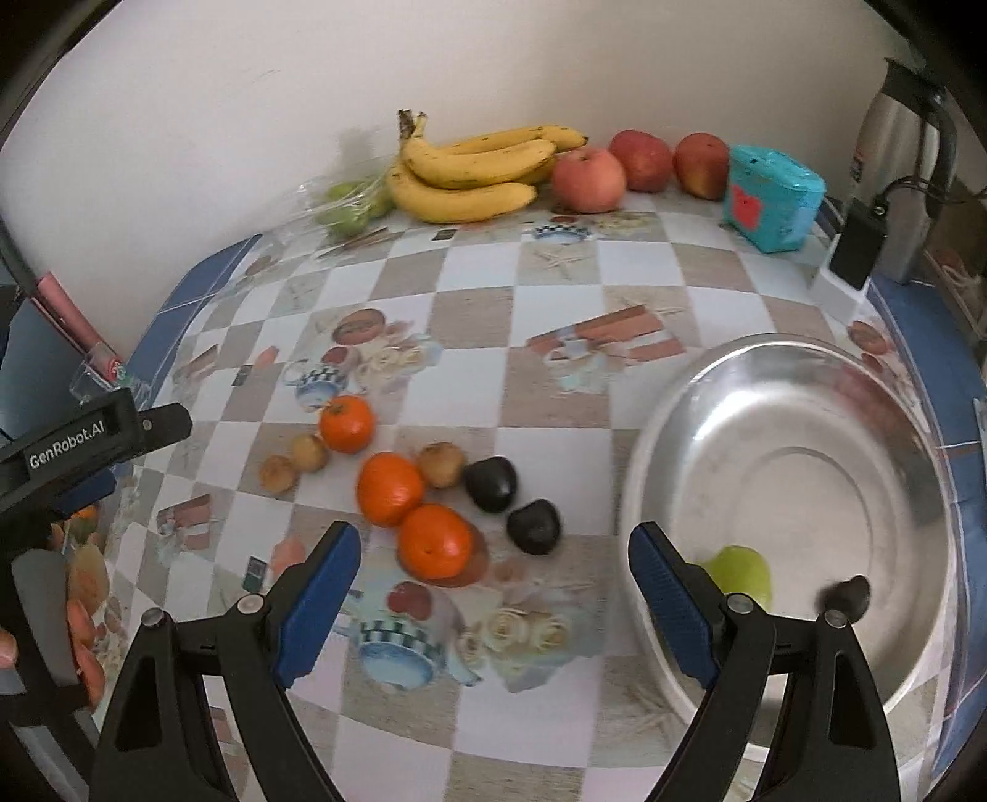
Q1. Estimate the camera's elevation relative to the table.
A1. 19.1 centimeters

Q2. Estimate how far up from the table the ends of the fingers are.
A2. 6.3 centimeters

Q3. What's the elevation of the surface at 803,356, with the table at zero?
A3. 2.7 centimeters

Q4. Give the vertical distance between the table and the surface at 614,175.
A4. 4.2 centimeters

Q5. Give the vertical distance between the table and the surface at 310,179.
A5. 5.5 centimeters

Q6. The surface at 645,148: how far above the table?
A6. 5.1 centimeters

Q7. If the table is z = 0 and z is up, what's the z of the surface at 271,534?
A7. 0.0 centimeters

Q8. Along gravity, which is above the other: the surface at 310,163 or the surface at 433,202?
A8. The surface at 310,163

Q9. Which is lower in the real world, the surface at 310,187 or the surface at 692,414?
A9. The surface at 692,414

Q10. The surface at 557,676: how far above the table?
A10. 0.0 centimeters

